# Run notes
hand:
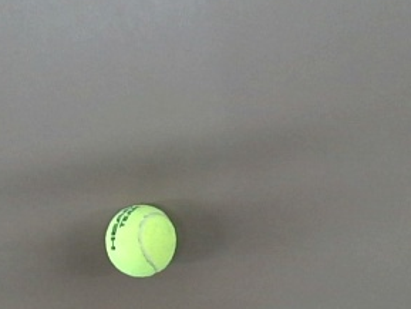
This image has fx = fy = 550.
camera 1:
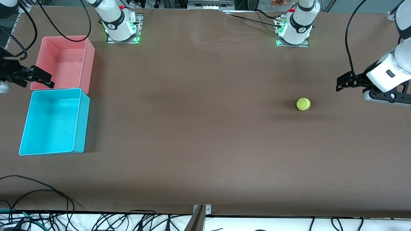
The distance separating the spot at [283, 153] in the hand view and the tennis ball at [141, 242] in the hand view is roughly 0.162 m.
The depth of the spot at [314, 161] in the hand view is 0.544 m.
